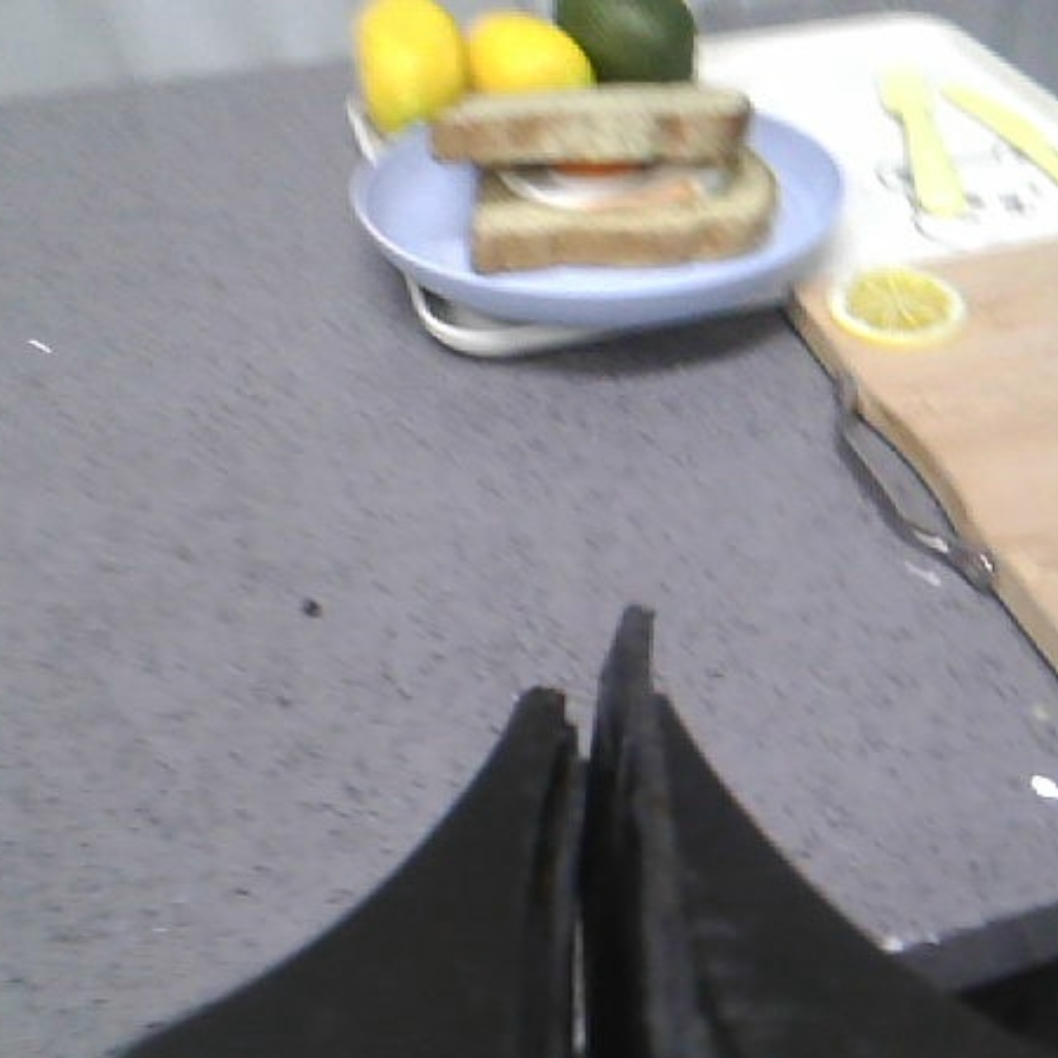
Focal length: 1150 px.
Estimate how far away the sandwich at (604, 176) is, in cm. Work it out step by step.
Actual size ≈ 13.7 cm
Endpoints: (479, 186), (765, 164)
Size in the image = √((765 - 479)² + (186 - 164)²) = 287 px
Distance = focal length × actual size / size in the image = 1150 × 13.7 / 287 = 54.9 cm
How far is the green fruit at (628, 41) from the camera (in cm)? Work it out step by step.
Actual size ≈ 6.6 cm
Endpoints: (577, 41), (694, 41)
Size in the image = 694 - 577 = 117 px
Distance = focal length × actual size / size in the image = 1150 × 6.6 / 117 = 64.9 cm
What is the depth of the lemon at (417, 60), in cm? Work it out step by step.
Actual size ≈ 5.5 cm
Endpoints: (361, 70), (463, 53)
Size in the image = √((463 - 361)² + (70 - 53)²) = 103 px
Distance = focal length × actual size / size in the image = 1150 × 5.5 / 103 = 61.4 cm
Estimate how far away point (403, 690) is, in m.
0.366
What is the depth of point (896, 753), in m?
0.346
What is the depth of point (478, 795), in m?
0.098
